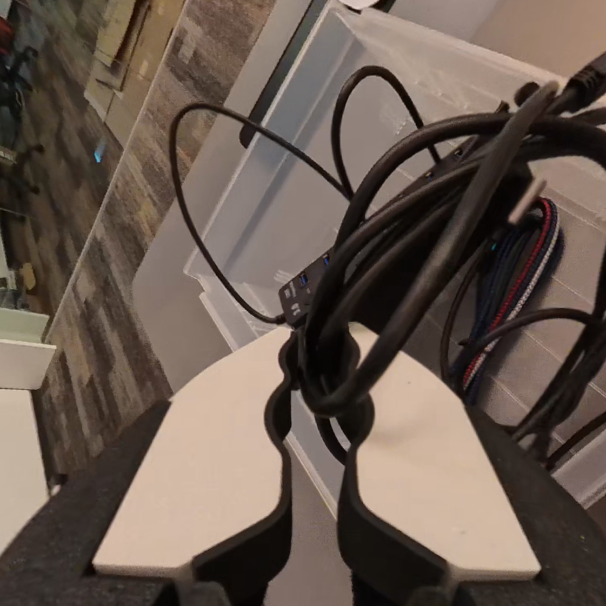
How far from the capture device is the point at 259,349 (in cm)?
11.3

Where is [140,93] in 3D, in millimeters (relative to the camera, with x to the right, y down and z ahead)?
(-912, -1159, 2731)

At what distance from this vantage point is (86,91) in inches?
137.19

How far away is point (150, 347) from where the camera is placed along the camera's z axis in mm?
2125

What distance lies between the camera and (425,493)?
0.070 metres

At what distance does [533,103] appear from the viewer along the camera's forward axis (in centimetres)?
10.2

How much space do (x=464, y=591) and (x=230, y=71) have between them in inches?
89.60

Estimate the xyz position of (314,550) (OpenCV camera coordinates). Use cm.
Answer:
(1.0, 20.6, 33.5)

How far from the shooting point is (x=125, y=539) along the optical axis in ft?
0.208

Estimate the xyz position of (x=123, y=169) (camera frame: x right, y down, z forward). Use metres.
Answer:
(-1.038, -0.747, 2.742)

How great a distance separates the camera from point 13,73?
489.8cm

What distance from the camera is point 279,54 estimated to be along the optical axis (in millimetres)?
512

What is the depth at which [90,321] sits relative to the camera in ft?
8.893

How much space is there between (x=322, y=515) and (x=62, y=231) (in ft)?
11.773
